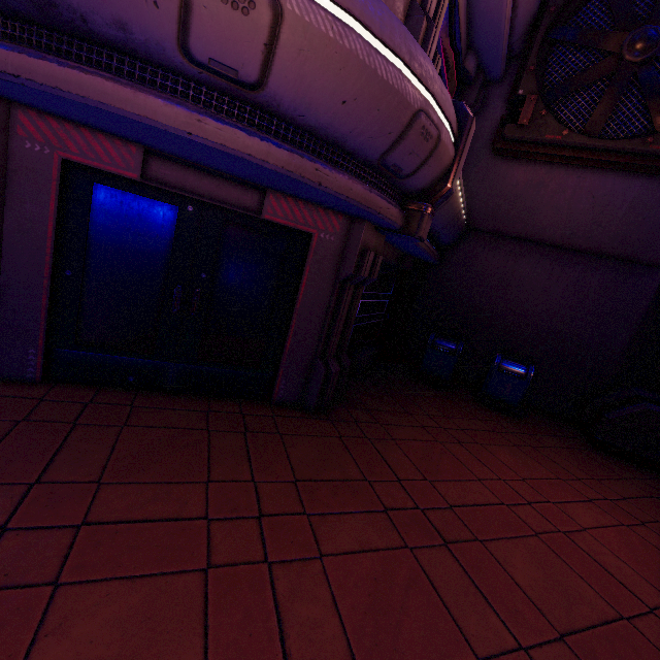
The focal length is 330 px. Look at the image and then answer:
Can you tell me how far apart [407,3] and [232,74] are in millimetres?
2969

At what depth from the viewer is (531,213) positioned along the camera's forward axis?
8.34m

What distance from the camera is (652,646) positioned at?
2.74m

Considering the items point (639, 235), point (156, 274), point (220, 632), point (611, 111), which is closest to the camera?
point (220, 632)

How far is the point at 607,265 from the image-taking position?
7.80m

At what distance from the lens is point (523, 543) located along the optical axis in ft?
11.5

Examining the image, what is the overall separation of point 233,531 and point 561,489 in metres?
4.80

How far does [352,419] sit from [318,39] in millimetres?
4580

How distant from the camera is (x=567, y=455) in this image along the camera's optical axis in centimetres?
622

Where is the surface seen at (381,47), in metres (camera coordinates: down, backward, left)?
(-2.48, -2.90, -0.45)

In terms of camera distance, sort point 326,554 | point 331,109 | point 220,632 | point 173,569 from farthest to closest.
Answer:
point 331,109 > point 326,554 > point 173,569 > point 220,632

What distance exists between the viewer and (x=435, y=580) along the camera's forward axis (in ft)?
9.14

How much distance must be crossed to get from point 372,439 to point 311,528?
6.59ft

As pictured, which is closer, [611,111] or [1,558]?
[1,558]

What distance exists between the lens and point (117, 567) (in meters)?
2.21

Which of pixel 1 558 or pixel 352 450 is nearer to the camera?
pixel 1 558

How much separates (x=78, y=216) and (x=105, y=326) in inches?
51.1

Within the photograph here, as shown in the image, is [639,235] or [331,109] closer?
[331,109]

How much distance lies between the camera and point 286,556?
2.63 metres

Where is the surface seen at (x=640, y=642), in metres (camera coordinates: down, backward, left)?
(2.59, -2.73, -2.58)

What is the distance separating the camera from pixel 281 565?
2.54 metres

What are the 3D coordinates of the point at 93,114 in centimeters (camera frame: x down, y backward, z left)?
(-184, -282, 202)

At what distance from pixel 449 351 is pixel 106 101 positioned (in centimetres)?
785
